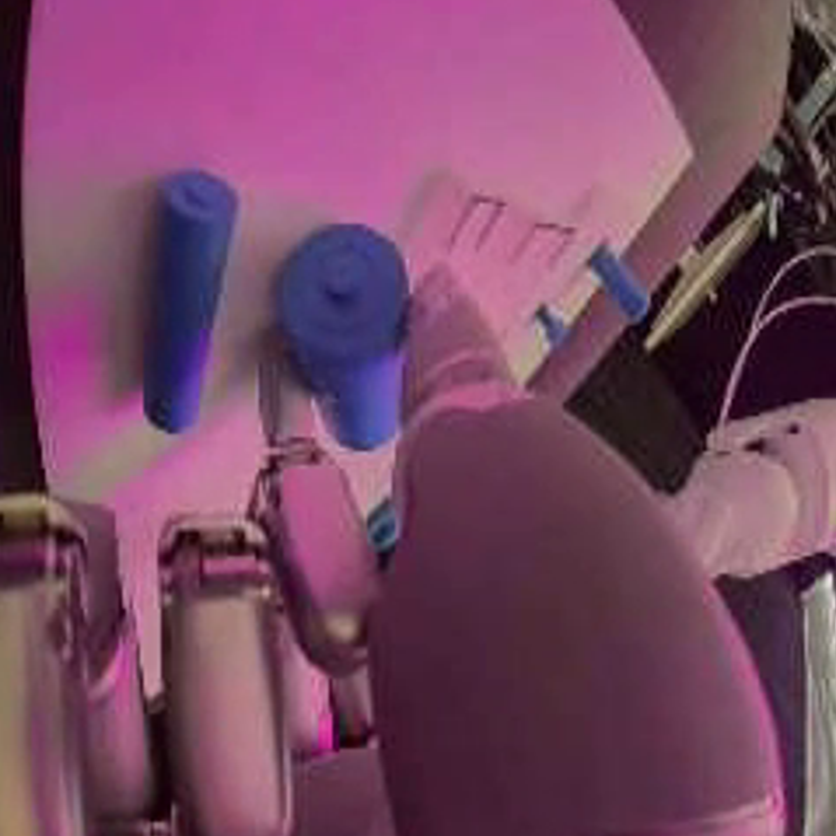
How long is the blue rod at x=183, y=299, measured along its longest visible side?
It's about 4.8 cm long.
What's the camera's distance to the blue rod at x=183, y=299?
Approximately 8.0 cm.
